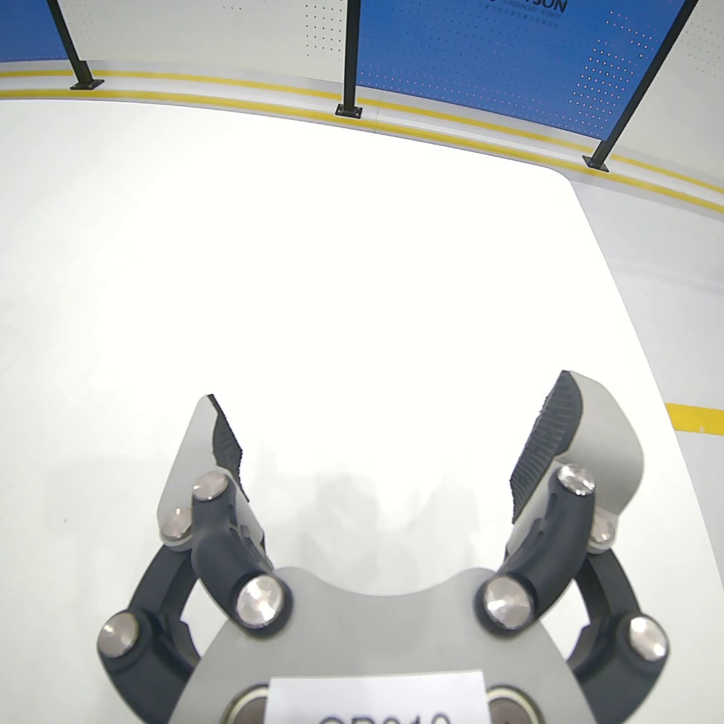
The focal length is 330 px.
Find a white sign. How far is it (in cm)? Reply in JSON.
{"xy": [419, 697], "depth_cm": 4.6}
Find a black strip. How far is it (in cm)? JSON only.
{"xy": [596, 162], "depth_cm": 188.6}
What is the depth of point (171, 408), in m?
0.192
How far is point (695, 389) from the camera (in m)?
1.160
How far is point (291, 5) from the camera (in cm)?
124.8
